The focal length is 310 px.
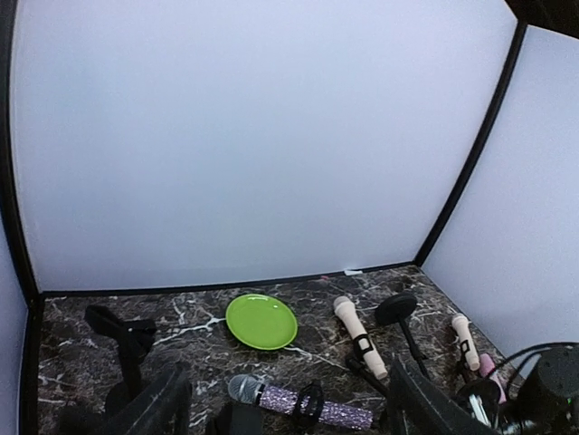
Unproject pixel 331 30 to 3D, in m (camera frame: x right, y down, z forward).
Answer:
(0.091, -0.347, 0.496)

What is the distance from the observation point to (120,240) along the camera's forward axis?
0.549m

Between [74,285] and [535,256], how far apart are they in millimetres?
1205

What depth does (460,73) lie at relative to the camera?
2.247 feet

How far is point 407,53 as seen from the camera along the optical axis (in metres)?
0.588

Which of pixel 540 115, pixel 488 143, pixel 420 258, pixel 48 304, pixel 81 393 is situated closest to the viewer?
pixel 81 393

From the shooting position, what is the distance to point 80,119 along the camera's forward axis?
402 millimetres

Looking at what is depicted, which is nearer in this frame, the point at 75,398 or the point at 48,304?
the point at 75,398

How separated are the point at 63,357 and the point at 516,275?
1159 millimetres

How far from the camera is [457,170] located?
0.909m

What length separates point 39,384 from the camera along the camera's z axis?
346 millimetres

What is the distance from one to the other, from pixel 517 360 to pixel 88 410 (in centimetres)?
108.8

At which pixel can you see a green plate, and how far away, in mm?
(261,321), 627 mm

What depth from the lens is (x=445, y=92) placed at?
27.63 inches

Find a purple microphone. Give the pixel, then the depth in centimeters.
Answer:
(303, 405), 42.1 centimeters

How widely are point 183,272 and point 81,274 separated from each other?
0.741 feet

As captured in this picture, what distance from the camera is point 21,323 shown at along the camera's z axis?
434 mm

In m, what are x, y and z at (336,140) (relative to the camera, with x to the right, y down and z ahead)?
(0.117, -0.168, 0.641)

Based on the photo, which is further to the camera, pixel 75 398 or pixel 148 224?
pixel 148 224
